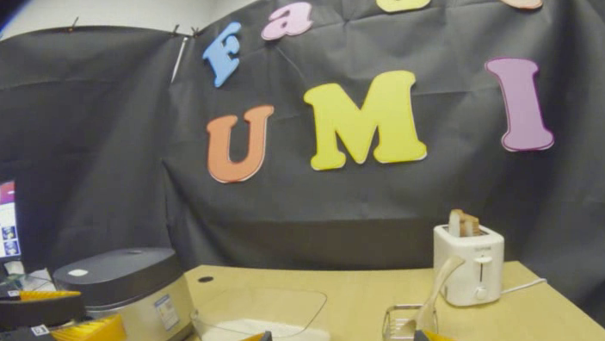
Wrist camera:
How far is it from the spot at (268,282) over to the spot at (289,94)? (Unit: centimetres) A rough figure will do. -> 73 centimetres
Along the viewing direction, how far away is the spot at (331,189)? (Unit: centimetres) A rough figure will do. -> 85 centimetres
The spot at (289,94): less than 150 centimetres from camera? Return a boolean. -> true
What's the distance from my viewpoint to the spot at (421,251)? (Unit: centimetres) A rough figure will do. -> 73 centimetres
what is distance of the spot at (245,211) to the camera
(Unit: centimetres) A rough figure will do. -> 98 centimetres
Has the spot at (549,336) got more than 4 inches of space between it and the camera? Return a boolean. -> true
